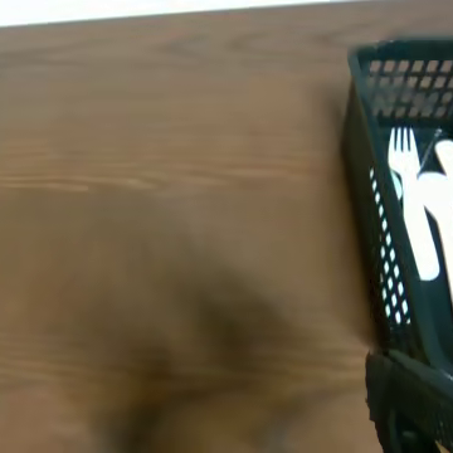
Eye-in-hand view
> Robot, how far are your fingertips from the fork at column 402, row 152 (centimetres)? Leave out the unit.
36.7
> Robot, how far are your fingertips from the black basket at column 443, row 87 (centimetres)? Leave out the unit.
40.2
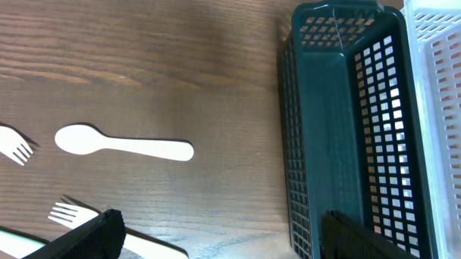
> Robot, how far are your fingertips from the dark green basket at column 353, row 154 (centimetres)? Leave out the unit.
29.4
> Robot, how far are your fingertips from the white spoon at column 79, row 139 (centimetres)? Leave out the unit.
25.5
